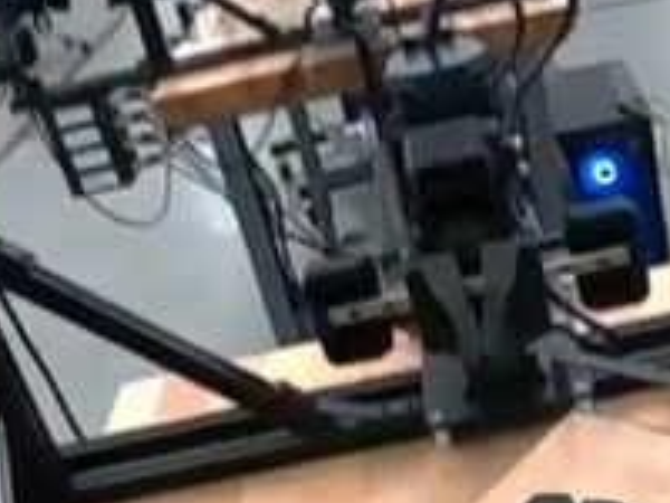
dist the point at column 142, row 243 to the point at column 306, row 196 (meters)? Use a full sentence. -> From the point at column 142, row 243 to the point at column 306, row 196 it is 1.41 meters.
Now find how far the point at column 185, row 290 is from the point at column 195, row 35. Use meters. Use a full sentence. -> The direct distance between the point at column 195, row 35 and the point at column 185, row 290 works out to 1.10 meters.
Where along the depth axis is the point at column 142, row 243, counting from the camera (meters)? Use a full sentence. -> In camera coordinates, the point at column 142, row 243 has a depth of 3.65 meters.
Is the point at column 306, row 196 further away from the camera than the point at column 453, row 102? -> Yes
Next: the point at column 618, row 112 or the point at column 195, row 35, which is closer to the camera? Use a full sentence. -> In the depth comparison of the point at column 618, row 112 and the point at column 195, row 35, the closer one is the point at column 195, row 35.
